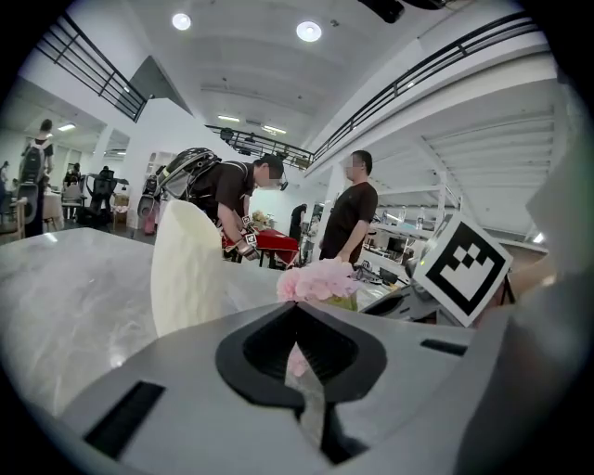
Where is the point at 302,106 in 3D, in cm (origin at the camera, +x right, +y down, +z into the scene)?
(27.1, -528.4, 452.6)

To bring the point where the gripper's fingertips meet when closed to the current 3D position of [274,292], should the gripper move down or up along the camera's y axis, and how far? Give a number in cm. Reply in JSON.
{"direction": "down", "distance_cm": 11.4}

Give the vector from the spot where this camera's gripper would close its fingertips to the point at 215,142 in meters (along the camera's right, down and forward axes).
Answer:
(-1.886, -2.254, 2.587)

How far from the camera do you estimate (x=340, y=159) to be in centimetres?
257.9

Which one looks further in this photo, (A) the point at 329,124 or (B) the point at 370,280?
(A) the point at 329,124

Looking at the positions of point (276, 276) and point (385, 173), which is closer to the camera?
point (276, 276)

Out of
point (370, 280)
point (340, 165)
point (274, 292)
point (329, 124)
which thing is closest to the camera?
point (274, 292)

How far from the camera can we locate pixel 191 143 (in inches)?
96.81

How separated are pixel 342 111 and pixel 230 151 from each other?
3.671 m

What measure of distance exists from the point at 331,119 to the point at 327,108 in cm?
88.2

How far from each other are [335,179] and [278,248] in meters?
2.093

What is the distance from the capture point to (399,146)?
61.47 inches

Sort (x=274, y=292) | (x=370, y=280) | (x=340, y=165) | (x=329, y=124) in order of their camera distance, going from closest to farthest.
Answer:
(x=274, y=292) < (x=370, y=280) < (x=340, y=165) < (x=329, y=124)

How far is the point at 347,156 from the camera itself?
2322 millimetres

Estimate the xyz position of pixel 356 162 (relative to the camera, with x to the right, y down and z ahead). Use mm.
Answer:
(545, -647, 1109)

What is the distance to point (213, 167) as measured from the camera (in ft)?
2.586

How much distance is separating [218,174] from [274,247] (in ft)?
2.808

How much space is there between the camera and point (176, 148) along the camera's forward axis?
2338 millimetres

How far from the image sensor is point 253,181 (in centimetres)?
90.7

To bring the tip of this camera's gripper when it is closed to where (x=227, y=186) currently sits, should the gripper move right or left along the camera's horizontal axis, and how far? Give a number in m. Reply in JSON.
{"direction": "left", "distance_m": 0.399}

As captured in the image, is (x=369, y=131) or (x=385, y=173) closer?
(x=369, y=131)

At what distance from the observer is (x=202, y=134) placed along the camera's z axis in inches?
99.62

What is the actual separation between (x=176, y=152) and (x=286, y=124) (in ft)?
18.394

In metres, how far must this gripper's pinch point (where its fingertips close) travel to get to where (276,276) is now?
0.403

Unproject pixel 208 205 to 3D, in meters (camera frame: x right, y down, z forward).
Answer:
(-0.579, -0.200, 0.838)

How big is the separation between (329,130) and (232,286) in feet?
20.340

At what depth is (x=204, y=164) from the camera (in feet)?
2.471
